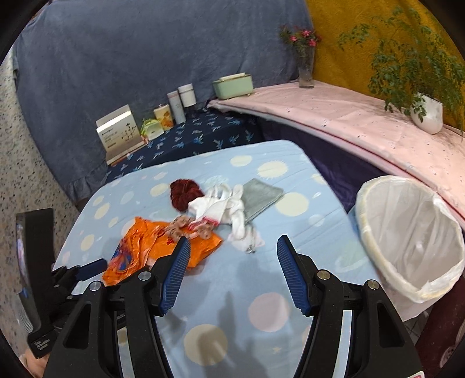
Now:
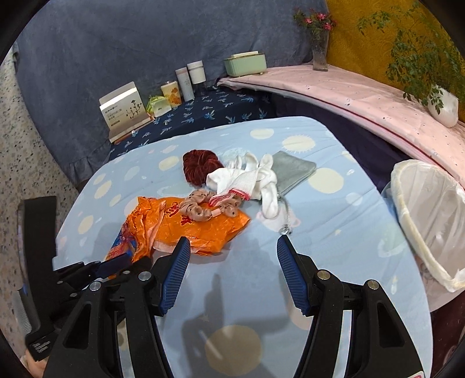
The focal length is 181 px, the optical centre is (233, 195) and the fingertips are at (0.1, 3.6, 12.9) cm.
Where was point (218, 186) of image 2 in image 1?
[197, 213]
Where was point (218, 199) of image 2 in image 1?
[195, 225]
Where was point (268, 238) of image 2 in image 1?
[236, 256]
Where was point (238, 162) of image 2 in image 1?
[214, 191]
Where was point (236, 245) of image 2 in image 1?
[210, 261]
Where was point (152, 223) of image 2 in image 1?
[148, 245]
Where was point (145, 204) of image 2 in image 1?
[141, 224]
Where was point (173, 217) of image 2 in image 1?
[161, 239]
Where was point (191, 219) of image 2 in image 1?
[174, 240]
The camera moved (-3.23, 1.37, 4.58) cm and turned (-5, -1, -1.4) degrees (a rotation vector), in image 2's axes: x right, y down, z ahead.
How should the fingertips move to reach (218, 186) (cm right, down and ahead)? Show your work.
Same point in image 1: (197, 213)
Lens distortion: small
Without the rotation = (197, 213) rotated by (5, 1, 1.4) degrees = (200, 196)
Disparity in x = 200 - 218 = -18 px
Pixels from centre = 200 - 233 = -33 px
Depth = (focal length × move right - pixels from centre × move ahead) / disparity = (181 × (-3.23) - (-33) × 4.58) / (-18) = (-584.63 - (-151.14)) / (-18) = -433.49 / (-18) = 24.1 cm
Right of the camera = (x - centre x) × depth / focal length = (218 - 233) × 24.1 / 181 = -2.0 cm
Down from the camera = (y - centre y) × depth / focal length = (186 - 195) × 24.1 / 181 = -1.2 cm
From the fingertips = (right, down, depth) - fingertips = (-2.0, -1.2, 24.1) - (0.1, 3.6, 12.9) = (-2.1, -4.8, 11.2) cm
Would closing now pinch that exact spot? no
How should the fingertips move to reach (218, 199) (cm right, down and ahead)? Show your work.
Same point in image 1: (195, 225)
Lens distortion: small
Without the rotation = (195, 225) rotated by (5, 1, 1.4) degrees = (198, 208)
Disparity in x = 198 - 218 = -20 px
Pixels from centre = 198 - 233 = -35 px
Depth = (focal length × move right - pixels from centre × move ahead) / disparity = (181 × (-3.23) - (-35) × 4.58) / (-20) = (-584.63 - (-160.3)) / (-20) = -424.33 / (-20) = 21.2 cm
Right of the camera = (x - centre x) × depth / focal length = (218 - 233) × 21.2 / 181 = -1.8 cm
Down from the camera = (y - centre y) × depth / focal length = (199 - 195) × 21.2 / 181 = 0.5 cm
From the fingertips = (right, down, depth) - fingertips = (-1.8, 0.5, 21.2) - (0.1, 3.6, 12.9) = (-1.9, -3.1, 8.3) cm
Would closing now pinch that exact spot? no
